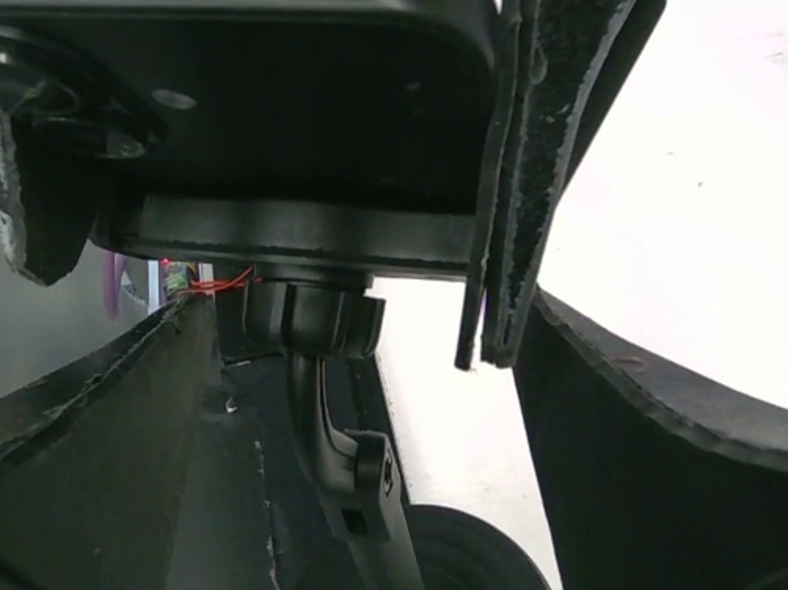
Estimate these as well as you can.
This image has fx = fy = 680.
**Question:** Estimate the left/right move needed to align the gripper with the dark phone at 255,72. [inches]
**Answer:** 0.4 in to the left

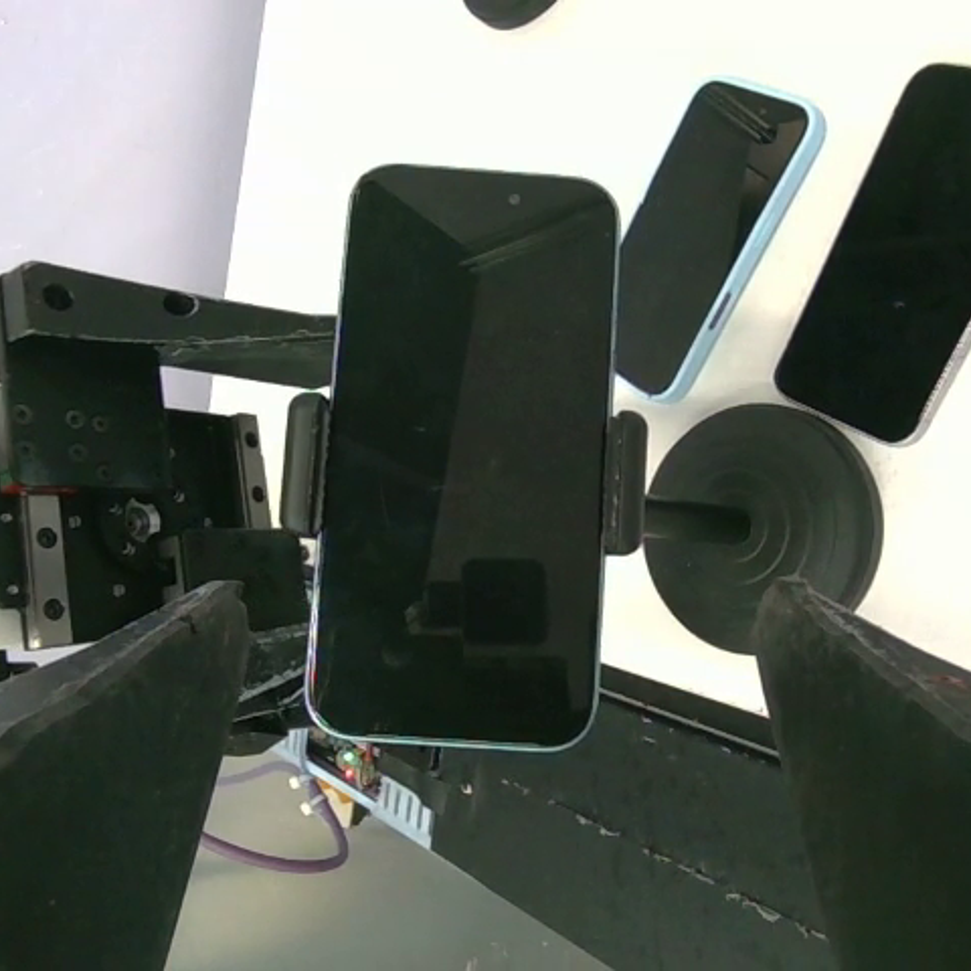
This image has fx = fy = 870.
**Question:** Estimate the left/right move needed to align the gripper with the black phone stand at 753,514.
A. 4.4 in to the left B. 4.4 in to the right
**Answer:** B.

